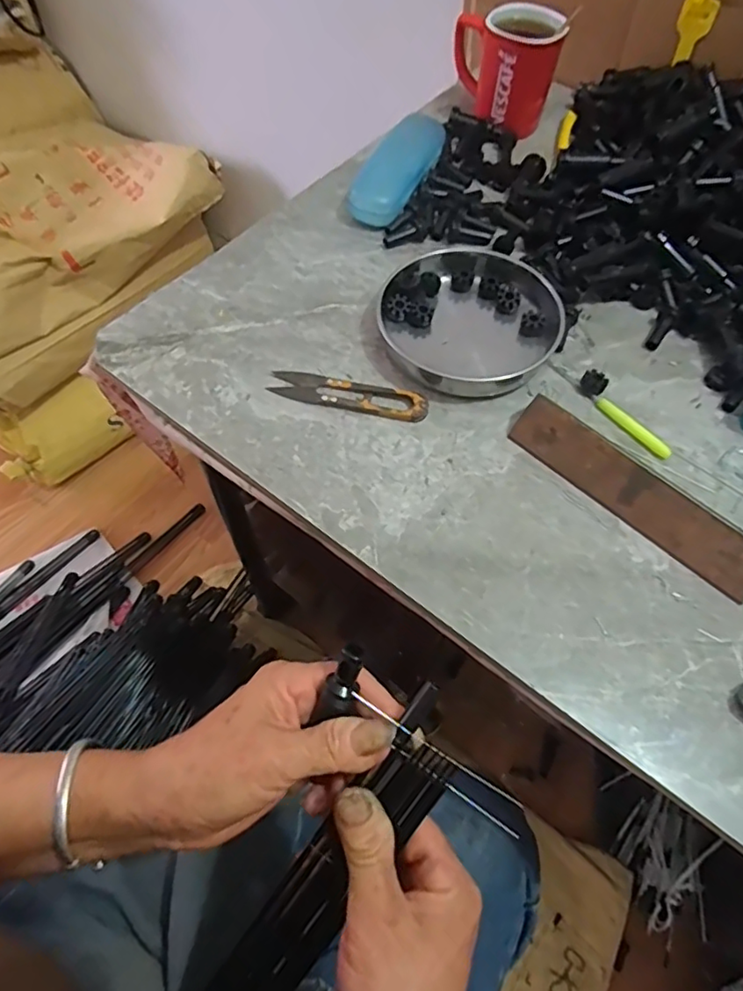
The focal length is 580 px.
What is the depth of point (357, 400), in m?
0.422
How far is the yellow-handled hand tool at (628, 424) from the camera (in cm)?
42.7
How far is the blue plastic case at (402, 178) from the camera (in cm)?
55.2
